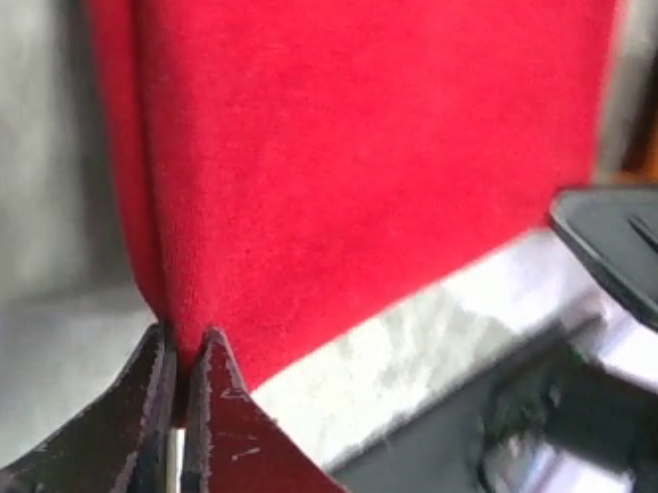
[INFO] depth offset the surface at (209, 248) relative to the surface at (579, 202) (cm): -18.3
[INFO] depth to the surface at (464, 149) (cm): 27.4
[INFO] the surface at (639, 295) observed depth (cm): 35.5
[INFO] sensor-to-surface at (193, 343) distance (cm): 13.6
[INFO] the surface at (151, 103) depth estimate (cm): 14.8
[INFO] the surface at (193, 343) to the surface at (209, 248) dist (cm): 3.0
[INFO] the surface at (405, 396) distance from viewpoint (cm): 34.5
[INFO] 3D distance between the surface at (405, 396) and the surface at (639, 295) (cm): 11.0
